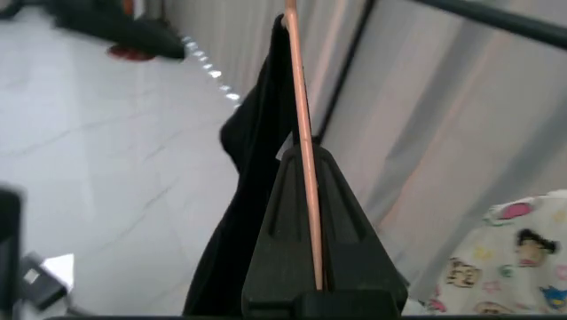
(1) Does the surface at <60, 195> appear closer to the camera than the surface at <500, 130> in this picture? Yes or no?
Solution: no
(2) The surface at <44, 204> vs the surface at <169, 300>: is the first one nearer the camera? Yes or no?
Solution: no
(3) Let me check the distance from the surface at <104, 84> to the surface at <426, 183>. (Unit: cm) Leave out the unit.
Solution: 235
